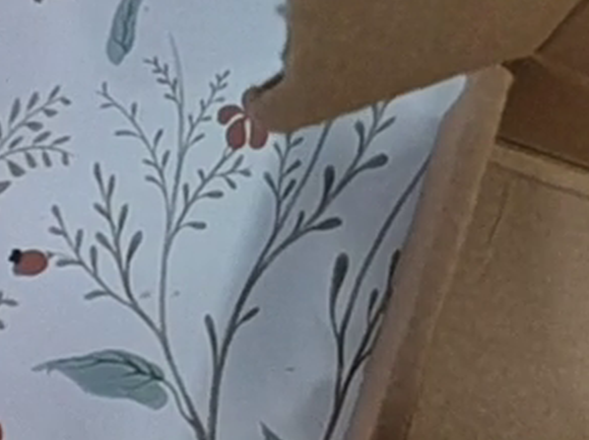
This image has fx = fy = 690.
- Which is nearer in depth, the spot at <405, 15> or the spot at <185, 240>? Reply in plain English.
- Going with the spot at <405, 15>.
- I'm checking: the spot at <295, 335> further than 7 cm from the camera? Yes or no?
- yes
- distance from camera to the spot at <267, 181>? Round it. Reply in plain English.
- About 16 cm from the camera.
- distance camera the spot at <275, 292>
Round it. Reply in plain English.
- Depth: 16 cm.
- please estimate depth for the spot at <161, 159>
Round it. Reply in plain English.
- The camera is 16 cm from the spot at <161, 159>.
